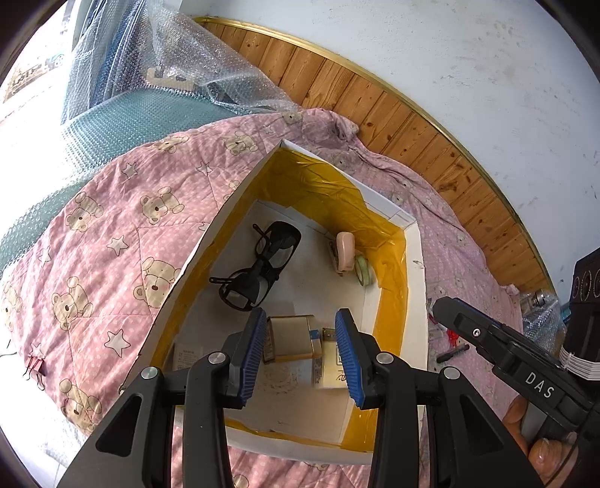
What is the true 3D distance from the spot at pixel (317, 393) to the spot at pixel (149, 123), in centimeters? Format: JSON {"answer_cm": 59.0}
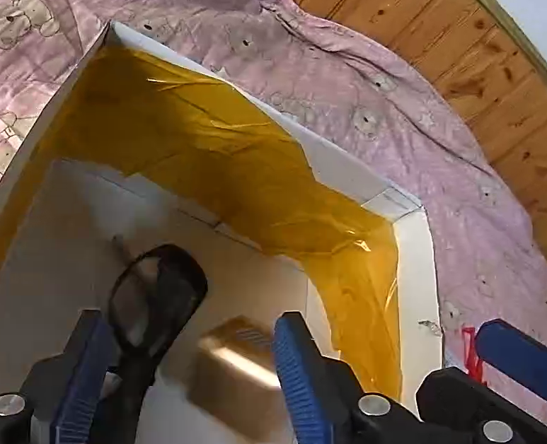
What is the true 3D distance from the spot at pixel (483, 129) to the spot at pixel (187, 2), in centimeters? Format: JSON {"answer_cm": 48.6}
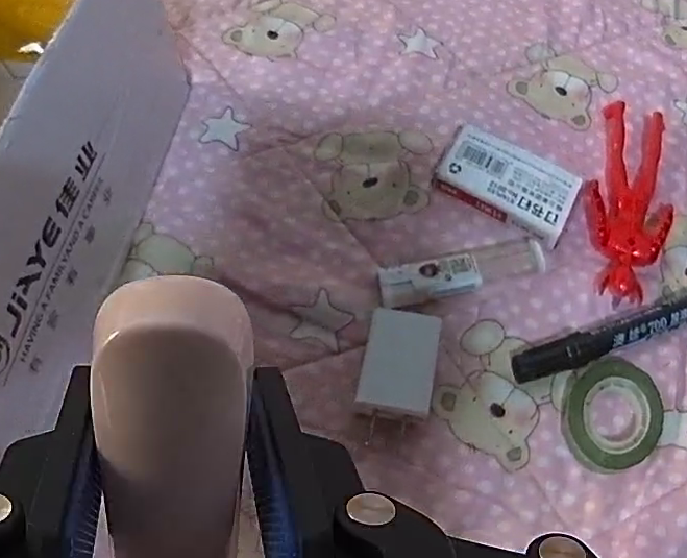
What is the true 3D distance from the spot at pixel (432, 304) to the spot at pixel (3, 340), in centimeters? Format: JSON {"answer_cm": 18.4}
